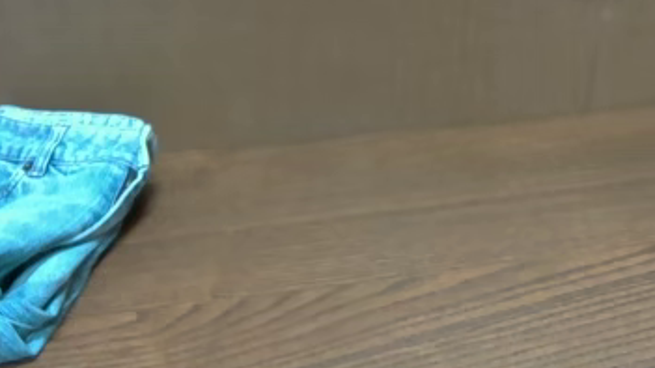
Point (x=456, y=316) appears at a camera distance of 37 cm.
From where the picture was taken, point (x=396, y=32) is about 58 cm away.
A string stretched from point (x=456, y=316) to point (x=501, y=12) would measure 34 cm.
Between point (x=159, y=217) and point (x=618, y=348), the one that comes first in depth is point (x=618, y=348).
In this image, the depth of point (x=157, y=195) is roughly 54 cm.
